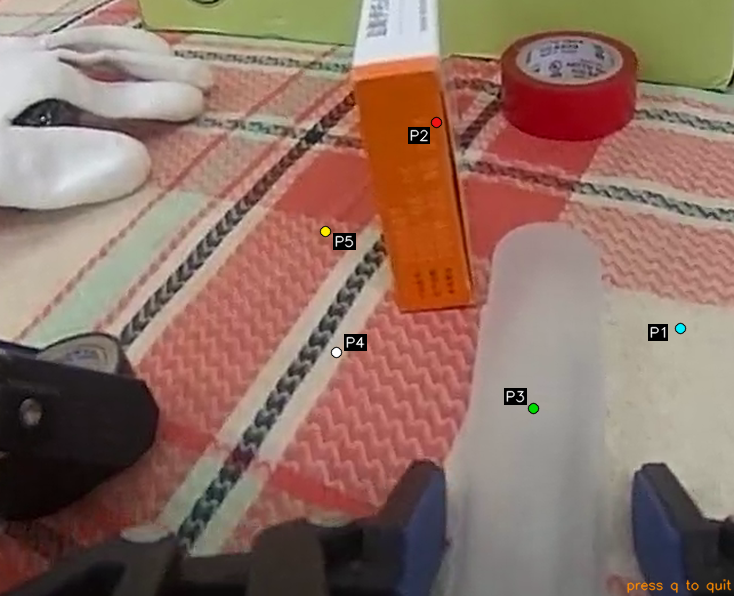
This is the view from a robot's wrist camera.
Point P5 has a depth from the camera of 24 centimetres.
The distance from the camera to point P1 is 20 centimetres.
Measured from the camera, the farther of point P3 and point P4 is point P4.
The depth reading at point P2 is 18 centimetres.
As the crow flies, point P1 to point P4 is 8 centimetres.
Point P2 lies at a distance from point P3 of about 7 centimetres.
